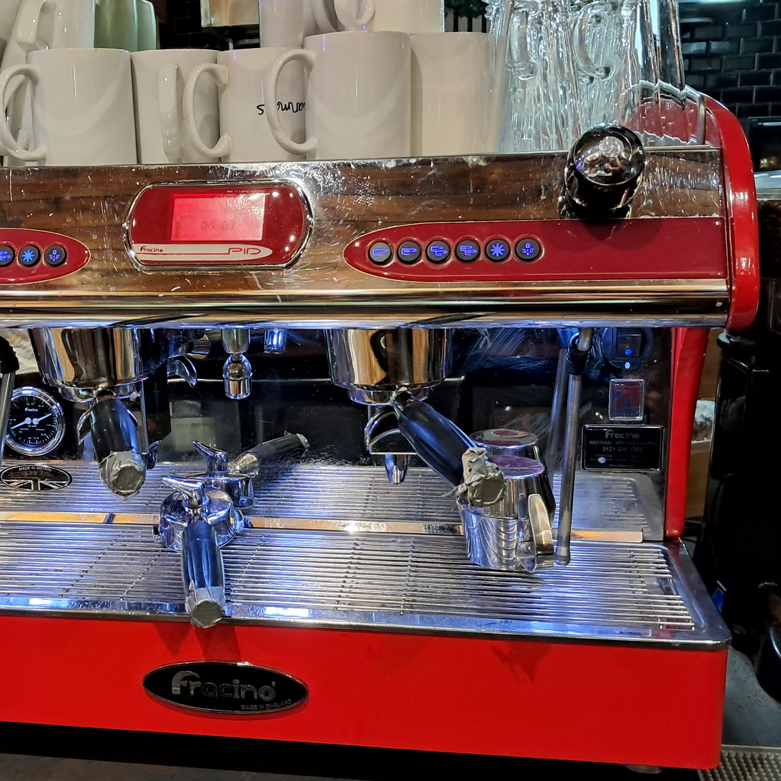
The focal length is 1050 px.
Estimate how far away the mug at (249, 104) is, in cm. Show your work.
Endpoints: (182, 104), (304, 104)
True size ≈ 10.4 cm
Size in pixels = 304 − 182 = 122 px
Depth = focal length × true size ÷ size in pixels = 1050 × 10.4 ÷ 122 = 89.5 cm
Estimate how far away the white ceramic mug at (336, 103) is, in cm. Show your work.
Endpoints: (263, 93), (410, 93)
True size ≈ 11.0 cm
Size in pixels = 410 − 263 = 147 px
Depth = focal length × true size ÷ size in pixels = 1050 × 11.0 ÷ 147 = 78.6 cm
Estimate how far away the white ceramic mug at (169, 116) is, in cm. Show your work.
Endpoints: (176, 49), (176, 163)
True size ≈ 9.1 cm
Size in pixels = 163 − 49 = 114 px
Depth = focal length × true size ÷ size in pixels = 1050 × 9.1 ÷ 114 = 83.8 cm
